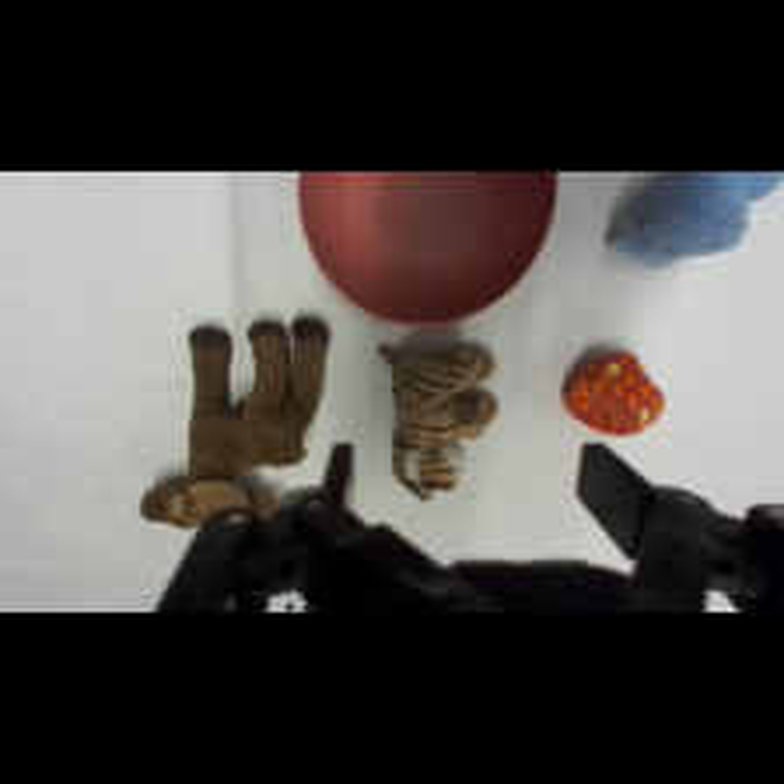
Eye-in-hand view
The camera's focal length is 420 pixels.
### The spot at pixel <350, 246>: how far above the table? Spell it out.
twenty-one millimetres

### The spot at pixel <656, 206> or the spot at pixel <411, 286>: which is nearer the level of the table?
the spot at pixel <411, 286>

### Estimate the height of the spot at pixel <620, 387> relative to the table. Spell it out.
forty-seven millimetres

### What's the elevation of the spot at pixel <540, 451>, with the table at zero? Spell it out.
zero millimetres

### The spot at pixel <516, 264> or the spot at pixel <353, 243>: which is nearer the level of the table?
the spot at pixel <353, 243>

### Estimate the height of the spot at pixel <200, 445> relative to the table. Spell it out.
forty-seven millimetres

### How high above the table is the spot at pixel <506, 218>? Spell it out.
twenty-five millimetres

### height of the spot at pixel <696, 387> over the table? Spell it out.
zero millimetres

